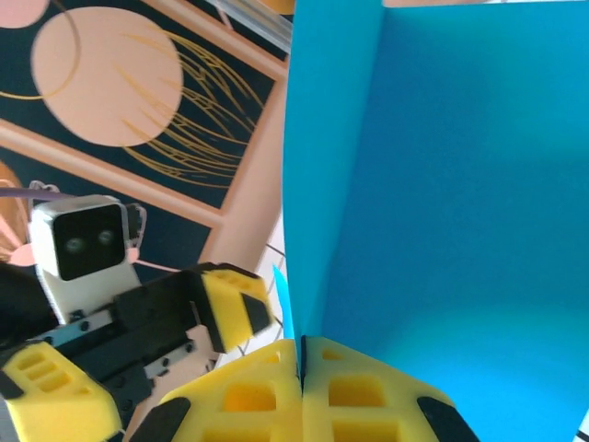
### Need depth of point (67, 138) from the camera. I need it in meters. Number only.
0.669

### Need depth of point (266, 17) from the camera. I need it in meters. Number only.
0.740

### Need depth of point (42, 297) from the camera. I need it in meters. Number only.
0.255

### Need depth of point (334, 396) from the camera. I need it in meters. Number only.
0.070

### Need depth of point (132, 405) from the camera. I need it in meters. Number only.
0.222

